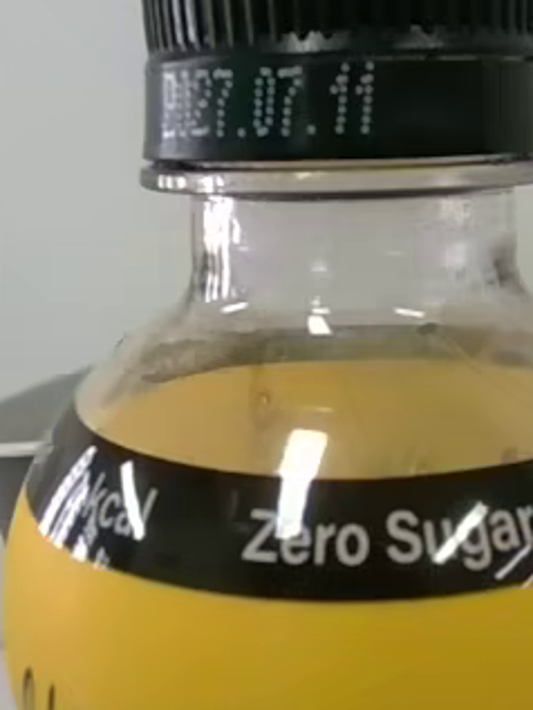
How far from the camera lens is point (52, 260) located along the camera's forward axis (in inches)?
22.22

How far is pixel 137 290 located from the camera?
0.540m

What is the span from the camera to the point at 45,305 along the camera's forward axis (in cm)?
57.7

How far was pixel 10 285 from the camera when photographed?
0.585m

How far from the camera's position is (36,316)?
1.917ft

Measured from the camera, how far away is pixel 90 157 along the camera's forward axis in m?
0.529

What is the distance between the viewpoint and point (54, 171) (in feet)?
1.781

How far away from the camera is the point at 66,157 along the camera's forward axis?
1.761 ft

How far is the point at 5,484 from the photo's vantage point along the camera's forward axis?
1.078 ft
